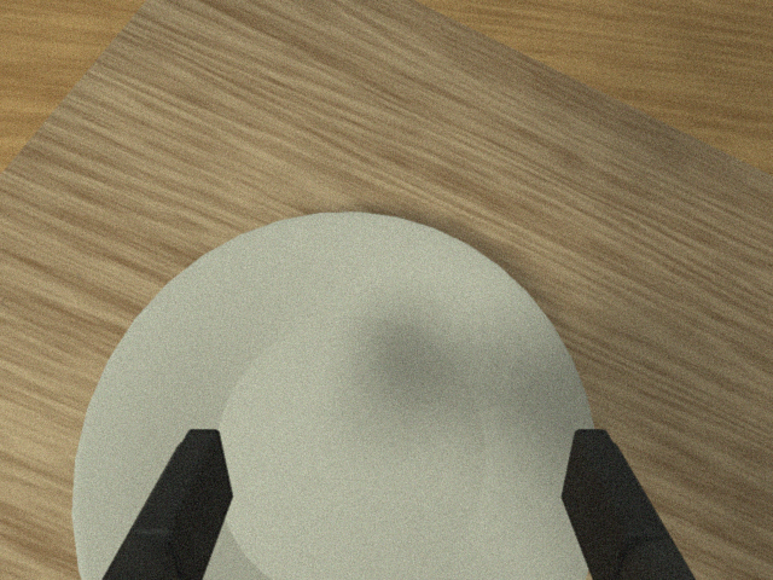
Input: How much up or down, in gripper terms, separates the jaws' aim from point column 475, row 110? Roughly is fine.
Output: Up 6 centimetres
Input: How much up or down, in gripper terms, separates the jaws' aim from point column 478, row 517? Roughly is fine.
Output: Down 9 centimetres
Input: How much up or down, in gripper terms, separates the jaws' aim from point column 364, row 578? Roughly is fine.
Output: Down 10 centimetres
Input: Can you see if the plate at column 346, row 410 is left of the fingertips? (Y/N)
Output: Y
